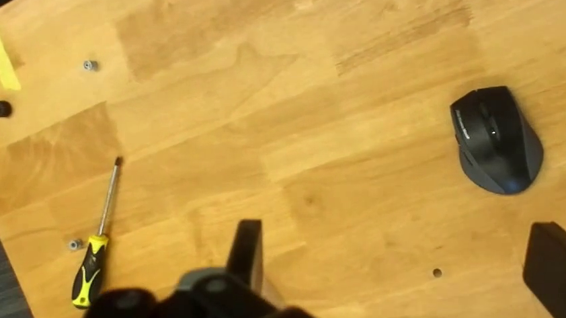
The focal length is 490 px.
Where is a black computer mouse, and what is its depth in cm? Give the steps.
Position in the image: (498, 140)
Opposite edges: (465, 94), (523, 191)
Span in the image = sqrt((523 - 465)^2 + (191 - 94)^2) = 113 px
True span ≈ 10.4 cm
Depth = focal length * true span / span in the image = 490 * 10.4 / 113 = 45.1 cm
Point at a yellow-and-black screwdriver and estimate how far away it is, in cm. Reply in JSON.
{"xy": [91, 269], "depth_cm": 59.8}
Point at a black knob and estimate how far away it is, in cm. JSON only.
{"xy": [1, 108], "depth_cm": 60.9}
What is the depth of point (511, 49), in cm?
45.3
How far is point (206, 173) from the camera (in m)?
0.560
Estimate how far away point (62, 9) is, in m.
0.567
